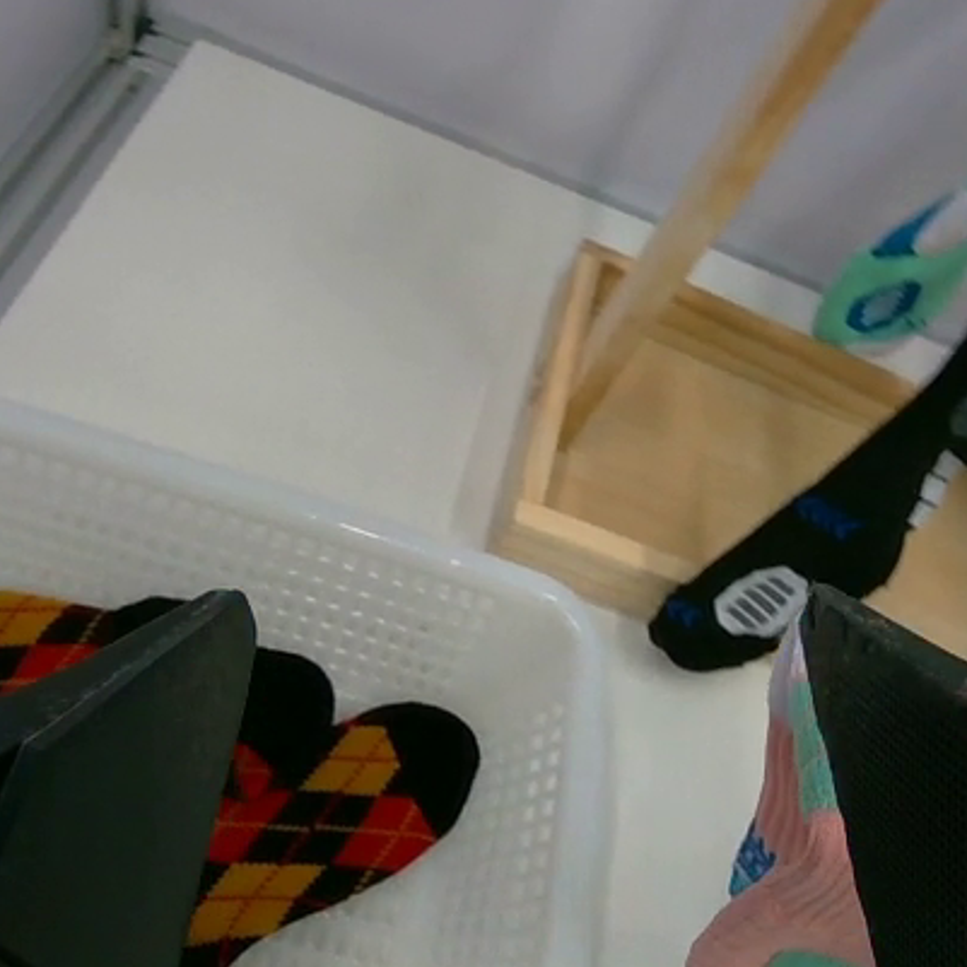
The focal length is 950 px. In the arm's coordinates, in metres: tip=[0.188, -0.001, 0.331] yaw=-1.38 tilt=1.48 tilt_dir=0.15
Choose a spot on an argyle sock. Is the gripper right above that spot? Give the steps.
Argyle sock: pixel (276, 799)
Going straight down, the gripper lands at: (267, 934)
Offset right in the image ≈ -0.004 m
Offset up in the image ≈ 0.055 m
Image right, in the arm's axes = (cos(yaw), sin(yaw)) = (cos(-1.38), sin(-1.38)) = (0.190, -0.982)
Image up, in the arm's axes = (-sin(yaw), cos(yaw)) = (0.982, 0.190)
Move = offset right × image right + offset up × image up = -0.004 × (0.190, -0.982) + 0.055 × (0.982, 0.190) = (0.053, 0.014) m
Target = tip + move = (0.188, -0.001) + (0.053, 0.014) = (0.241, 0.013) m
Length of the move = √(0.053² + 0.014²) = 0.055 m
Lined up (within 0.02 m)? 0.055 ≥ 0.02, so no
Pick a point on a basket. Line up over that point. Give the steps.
Basket: pixel (524, 635)
Going straight down, the gripper lands at: (267, 934)
Offset right in the image ≈ 0.087 m
Offset up in the image ≈ 0.119 m
Image right, in the arm's axes = (cos(yaw), sin(yaw)) = (cos(-1.38), sin(-1.38)) = (0.190, -0.982)
Image up, in the arm's axes = (-sin(yaw), cos(yaw)) = (0.982, 0.190)
Move = offset right × image right + offset up × image up = 0.087 × (0.190, -0.982) + 0.119 × (0.982, 0.190) = (0.133, -0.063) m
Target = tip + move = (0.188, -0.001) + (0.133, -0.063) = (0.321, -0.064) m
Length of the move = √(0.133² + (-0.063)²) = 0.147 m
Lined up to begin with (within 0.02 m)? 0.147 ≥ 0.02, so no
